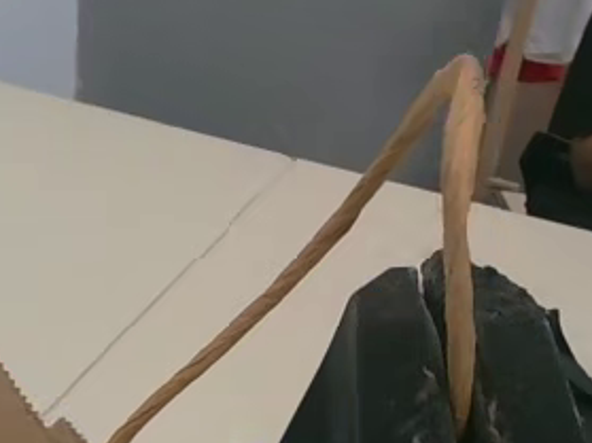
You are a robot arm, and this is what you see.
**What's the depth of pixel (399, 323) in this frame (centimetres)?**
7.3cm

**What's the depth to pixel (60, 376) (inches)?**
16.5in

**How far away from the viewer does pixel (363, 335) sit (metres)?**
0.072m

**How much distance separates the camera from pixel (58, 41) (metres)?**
0.996m

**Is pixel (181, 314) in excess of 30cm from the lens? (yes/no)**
Yes

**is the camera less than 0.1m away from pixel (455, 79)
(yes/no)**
Yes

